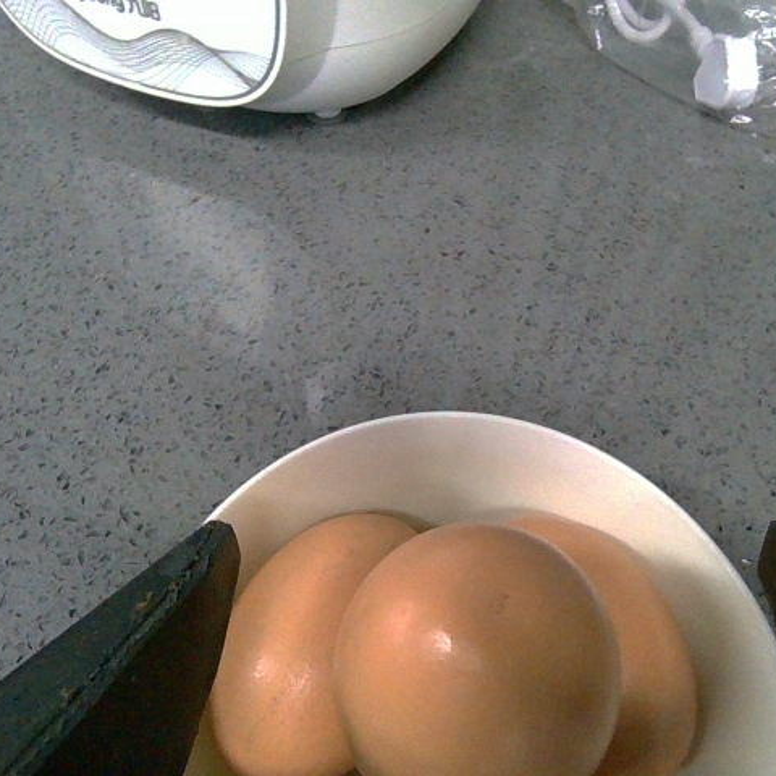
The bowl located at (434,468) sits 4 cm from the gripper's fingertips.
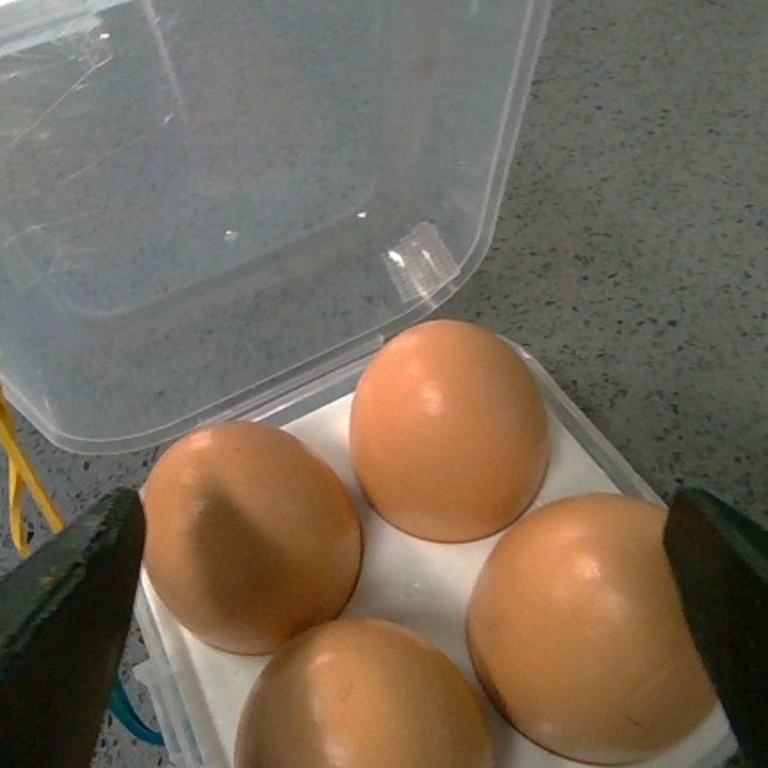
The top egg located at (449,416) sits 3 cm from the gripper's fingertips.
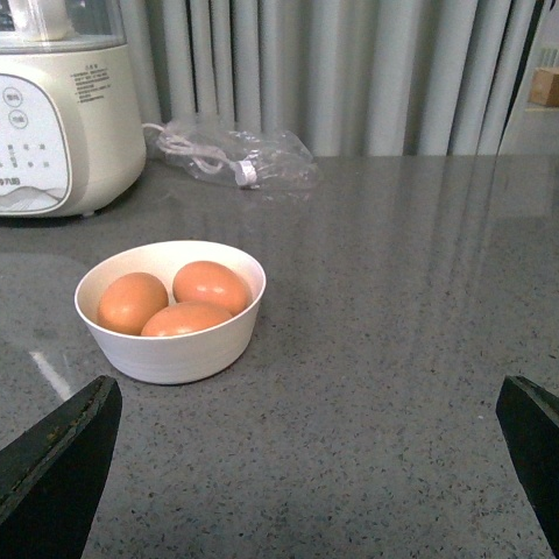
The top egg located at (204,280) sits 21 cm from the gripper's fingertips.
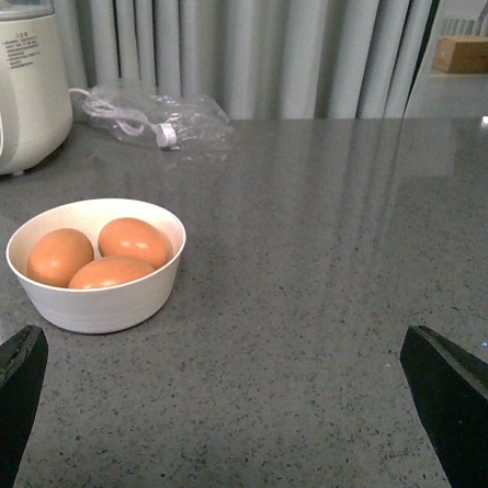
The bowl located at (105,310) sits 16 cm from the gripper's fingertips.
